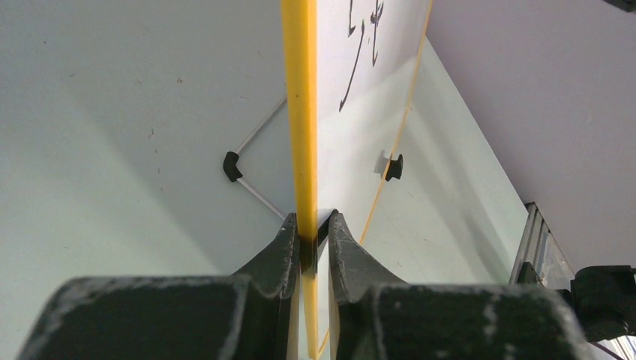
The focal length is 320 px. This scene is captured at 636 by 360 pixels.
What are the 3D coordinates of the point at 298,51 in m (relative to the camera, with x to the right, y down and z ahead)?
(-0.005, -0.031, 0.077)

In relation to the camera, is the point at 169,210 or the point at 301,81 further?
the point at 169,210

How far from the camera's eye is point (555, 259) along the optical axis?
70.6 cm

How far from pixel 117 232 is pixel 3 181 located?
6.4cm

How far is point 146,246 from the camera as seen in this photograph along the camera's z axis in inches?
8.43

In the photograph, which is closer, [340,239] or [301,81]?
[301,81]

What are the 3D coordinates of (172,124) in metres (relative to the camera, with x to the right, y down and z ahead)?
(-0.118, -0.045, 0.255)

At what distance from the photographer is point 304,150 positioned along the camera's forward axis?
95 millimetres

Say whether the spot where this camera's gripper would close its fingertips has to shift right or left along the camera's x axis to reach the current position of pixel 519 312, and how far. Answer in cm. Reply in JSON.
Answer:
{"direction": "right", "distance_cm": 2.2}

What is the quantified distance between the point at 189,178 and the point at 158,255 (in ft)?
0.202

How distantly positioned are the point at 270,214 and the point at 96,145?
138 mm

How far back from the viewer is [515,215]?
0.650 metres

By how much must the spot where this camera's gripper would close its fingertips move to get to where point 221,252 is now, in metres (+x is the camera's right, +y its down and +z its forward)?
(-0.073, 0.036, 0.096)

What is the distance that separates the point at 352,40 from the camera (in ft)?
0.355

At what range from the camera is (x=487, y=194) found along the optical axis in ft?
1.955

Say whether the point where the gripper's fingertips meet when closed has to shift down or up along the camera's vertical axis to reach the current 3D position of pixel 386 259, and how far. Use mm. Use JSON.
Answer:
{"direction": "down", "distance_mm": 69}

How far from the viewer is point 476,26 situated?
66.0 cm

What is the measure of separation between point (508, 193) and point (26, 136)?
0.743 m

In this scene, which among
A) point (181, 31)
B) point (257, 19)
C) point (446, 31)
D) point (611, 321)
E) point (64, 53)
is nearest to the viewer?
point (64, 53)

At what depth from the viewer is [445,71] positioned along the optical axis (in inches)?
26.88

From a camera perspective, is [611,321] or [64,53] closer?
[64,53]

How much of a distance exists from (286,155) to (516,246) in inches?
20.18

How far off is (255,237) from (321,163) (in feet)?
0.574

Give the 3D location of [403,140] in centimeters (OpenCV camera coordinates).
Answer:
(12.2, -5.8, 47.2)

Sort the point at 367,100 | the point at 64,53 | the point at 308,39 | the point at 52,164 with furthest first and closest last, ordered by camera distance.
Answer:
the point at 64,53 → the point at 52,164 → the point at 367,100 → the point at 308,39

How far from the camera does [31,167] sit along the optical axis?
0.190 metres

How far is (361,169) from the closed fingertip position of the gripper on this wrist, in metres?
0.058
